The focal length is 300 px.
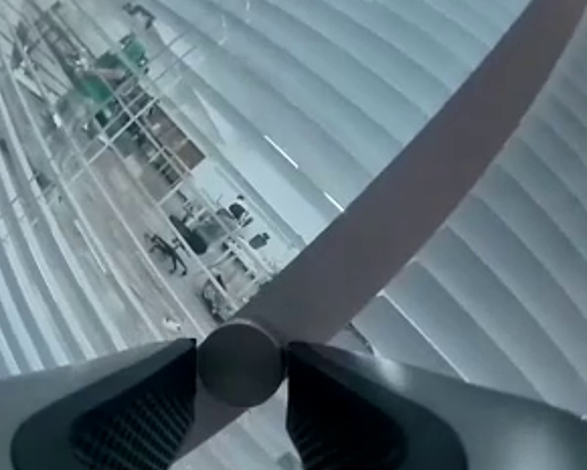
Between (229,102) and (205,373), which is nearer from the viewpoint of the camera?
(205,373)

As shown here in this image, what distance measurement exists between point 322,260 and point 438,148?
7.0cm

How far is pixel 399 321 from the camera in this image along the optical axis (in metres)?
0.15

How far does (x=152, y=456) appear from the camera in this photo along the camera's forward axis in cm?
8.4

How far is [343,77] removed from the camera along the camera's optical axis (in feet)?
0.58

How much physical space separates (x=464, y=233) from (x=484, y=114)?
6.2cm

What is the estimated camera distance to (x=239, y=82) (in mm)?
185

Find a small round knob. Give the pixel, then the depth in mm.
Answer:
(241, 357), 113 mm

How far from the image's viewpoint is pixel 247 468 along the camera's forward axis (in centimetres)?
14.9

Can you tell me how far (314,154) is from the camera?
0.17 m

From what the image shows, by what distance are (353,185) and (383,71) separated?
0.258 feet

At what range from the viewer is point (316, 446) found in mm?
99

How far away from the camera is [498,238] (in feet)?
0.51

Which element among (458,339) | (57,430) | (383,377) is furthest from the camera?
(458,339)

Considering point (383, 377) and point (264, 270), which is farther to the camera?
point (264, 270)

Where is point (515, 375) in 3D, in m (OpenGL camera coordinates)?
(0.123, -0.079, -0.149)

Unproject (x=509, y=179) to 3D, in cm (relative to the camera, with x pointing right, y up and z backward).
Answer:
(12.1, 2.8, -15.6)

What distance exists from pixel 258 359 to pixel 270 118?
0.14 metres
